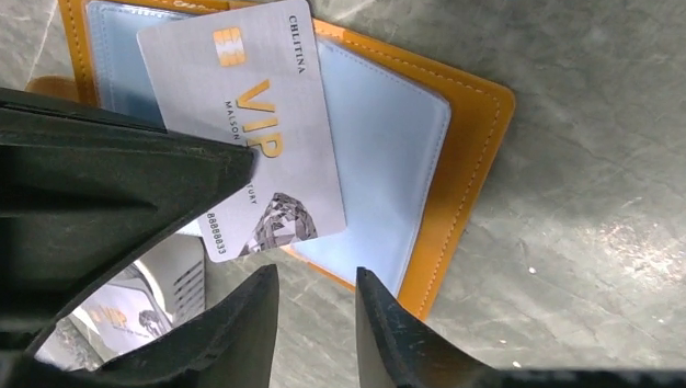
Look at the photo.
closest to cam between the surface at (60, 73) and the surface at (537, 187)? The surface at (537, 187) sits closer.
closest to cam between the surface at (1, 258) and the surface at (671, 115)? The surface at (671, 115) sits closer.
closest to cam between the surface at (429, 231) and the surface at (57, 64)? The surface at (429, 231) sits closer.
